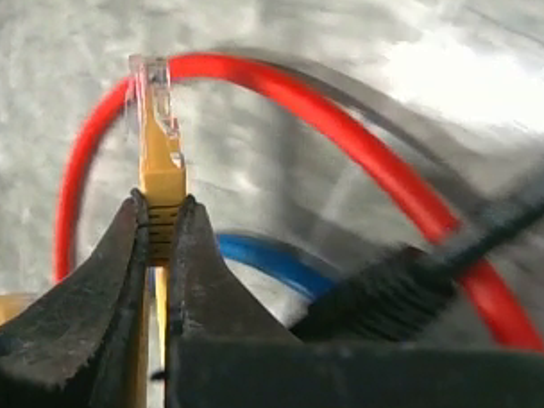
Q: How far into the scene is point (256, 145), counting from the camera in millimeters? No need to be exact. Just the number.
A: 160
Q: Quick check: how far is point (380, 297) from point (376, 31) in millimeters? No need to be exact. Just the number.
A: 47
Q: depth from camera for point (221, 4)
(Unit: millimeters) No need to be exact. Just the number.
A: 159
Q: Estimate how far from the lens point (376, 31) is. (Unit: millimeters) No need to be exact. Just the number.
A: 128
